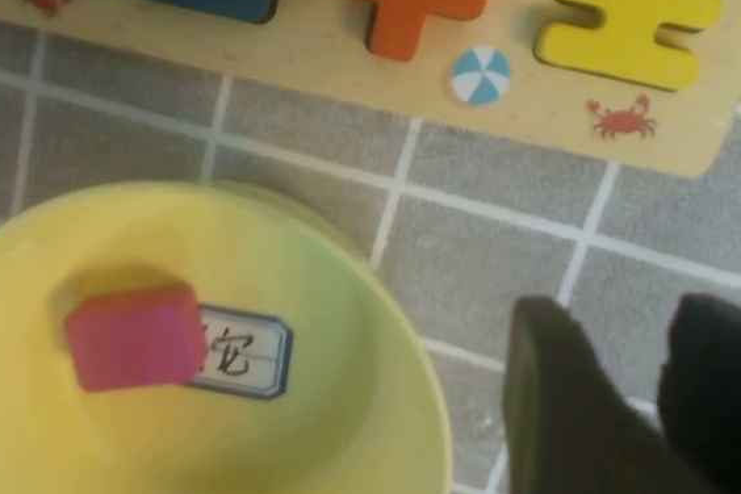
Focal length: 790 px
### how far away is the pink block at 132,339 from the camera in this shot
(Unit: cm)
Approximately 20.6 centimeters.

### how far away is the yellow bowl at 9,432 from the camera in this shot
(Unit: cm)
Approximately 20.5 centimeters.

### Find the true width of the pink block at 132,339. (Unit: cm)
Somewhere near 3.4 centimeters.

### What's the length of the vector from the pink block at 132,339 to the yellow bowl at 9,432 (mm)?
My estimate is 39 millimeters.

